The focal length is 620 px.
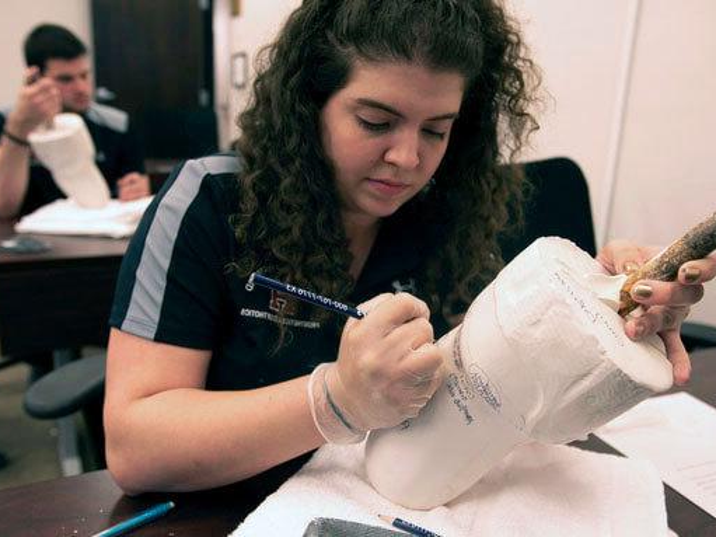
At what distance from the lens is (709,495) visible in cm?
81

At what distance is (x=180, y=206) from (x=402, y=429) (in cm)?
45

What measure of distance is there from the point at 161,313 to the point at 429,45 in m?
0.50

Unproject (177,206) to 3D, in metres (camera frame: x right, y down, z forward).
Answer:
(-0.26, -0.09, 0.89)

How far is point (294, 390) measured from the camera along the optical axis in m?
0.73

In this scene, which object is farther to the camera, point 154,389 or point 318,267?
point 318,267

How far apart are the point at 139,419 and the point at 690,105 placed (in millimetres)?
1700

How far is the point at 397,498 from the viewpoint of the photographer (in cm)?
70

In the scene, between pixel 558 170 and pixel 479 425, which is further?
pixel 558 170

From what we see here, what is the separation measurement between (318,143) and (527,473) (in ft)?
1.78

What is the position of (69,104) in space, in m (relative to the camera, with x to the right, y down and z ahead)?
(-1.08, -0.61, 2.34)

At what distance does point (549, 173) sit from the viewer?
159cm

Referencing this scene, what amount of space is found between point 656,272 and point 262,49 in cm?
68

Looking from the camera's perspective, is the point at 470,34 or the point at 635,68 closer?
the point at 470,34

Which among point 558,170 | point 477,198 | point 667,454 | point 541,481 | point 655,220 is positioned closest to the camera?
point 541,481

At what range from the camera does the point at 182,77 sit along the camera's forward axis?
16.7 ft

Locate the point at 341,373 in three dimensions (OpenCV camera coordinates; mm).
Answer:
(-18, 115, 684)

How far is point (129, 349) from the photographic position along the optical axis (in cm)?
82

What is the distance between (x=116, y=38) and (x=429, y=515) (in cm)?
511

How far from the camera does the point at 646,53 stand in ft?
6.19

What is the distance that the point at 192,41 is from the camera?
5030 mm

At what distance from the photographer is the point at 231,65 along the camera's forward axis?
16.3 ft

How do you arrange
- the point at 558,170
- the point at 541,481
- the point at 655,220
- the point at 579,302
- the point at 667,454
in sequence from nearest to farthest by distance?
the point at 579,302
the point at 541,481
the point at 667,454
the point at 558,170
the point at 655,220
